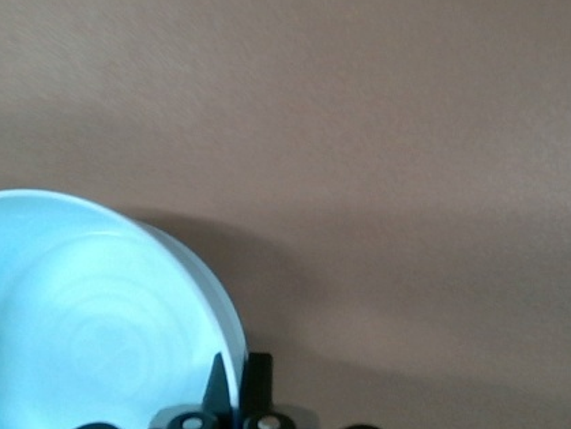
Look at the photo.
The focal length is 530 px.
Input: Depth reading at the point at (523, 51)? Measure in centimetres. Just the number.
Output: 17.5
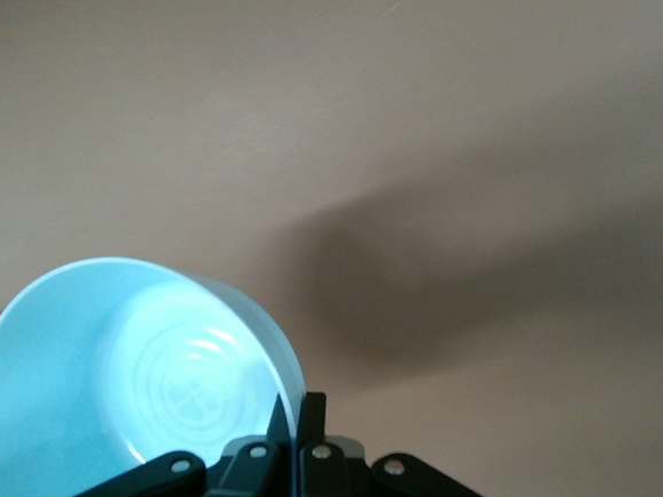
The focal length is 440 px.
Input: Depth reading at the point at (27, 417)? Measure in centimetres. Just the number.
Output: 15.3
